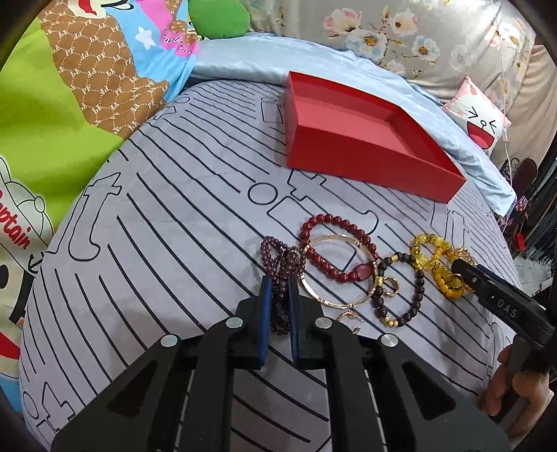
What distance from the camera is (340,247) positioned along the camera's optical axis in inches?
6.45

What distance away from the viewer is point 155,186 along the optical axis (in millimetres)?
163

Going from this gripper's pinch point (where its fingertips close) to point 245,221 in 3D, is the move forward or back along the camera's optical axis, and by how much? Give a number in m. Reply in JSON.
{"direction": "forward", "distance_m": 0.029}

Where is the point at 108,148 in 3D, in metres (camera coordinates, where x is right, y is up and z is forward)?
(-0.209, 0.095, 0.189)

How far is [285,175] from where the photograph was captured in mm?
200

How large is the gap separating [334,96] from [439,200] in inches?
10.39

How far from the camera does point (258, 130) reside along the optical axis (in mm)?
244

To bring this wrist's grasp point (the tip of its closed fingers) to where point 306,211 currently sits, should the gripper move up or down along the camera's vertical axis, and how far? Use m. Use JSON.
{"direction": "up", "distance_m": 0.047}

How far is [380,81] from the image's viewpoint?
606 mm

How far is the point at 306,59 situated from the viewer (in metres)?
0.494

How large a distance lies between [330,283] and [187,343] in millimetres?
106

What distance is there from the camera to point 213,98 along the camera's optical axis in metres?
0.288

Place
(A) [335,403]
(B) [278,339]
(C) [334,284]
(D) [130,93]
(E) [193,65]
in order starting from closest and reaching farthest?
(A) [335,403]
(B) [278,339]
(C) [334,284]
(D) [130,93]
(E) [193,65]

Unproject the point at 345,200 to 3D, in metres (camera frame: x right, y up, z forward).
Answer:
(0.063, 0.024, 0.195)

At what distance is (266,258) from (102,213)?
0.144 meters

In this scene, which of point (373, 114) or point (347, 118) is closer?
point (347, 118)

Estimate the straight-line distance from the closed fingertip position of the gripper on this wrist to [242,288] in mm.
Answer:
23

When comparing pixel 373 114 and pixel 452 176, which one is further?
pixel 373 114

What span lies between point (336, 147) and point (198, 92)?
26.9cm

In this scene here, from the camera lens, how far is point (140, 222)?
140 millimetres

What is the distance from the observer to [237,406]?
3.38 inches

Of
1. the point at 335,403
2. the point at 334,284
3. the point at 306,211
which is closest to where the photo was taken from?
the point at 335,403

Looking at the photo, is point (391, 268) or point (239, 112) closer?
point (391, 268)

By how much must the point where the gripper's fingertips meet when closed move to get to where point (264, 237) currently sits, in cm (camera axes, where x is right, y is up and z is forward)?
(-1.0, 2.7, 2.5)

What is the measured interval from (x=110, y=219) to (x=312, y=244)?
0.164 meters

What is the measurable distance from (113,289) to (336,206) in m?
0.191

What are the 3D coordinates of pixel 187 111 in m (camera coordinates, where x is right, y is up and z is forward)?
(-0.127, 0.161, 0.249)
